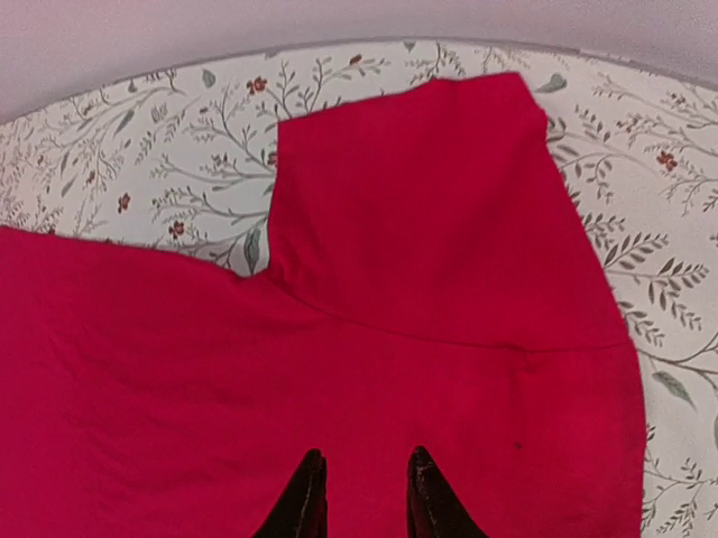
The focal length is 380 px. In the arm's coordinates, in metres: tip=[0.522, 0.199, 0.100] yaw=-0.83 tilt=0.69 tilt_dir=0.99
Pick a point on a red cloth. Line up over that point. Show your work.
Red cloth: pixel (430, 307)
Going straight down, the gripper lands at: (404, 410)
Offset right in the picture ≈ 0.015 m
Offset up in the picture ≈ 0.053 m
Picture right, in the arm's axes = (cos(yaw), sin(yaw)) = (cos(-0.83), sin(-0.83)) = (0.675, -0.738)
Picture up, in the arm's axes = (-sin(yaw), cos(yaw)) = (0.738, 0.675)
Move = offset right × picture right + offset up × picture up = 0.015 × (0.675, -0.738) + 0.053 × (0.738, 0.675) = (0.049, 0.025) m
New position = tip + move = (0.522, 0.199) + (0.049, 0.025) = (0.571, 0.224) m
Length of the move = √(0.049² + 0.025²) = 0.055 m
Already lined up (within 0.02 m)? 0.055 ≥ 0.02, so no
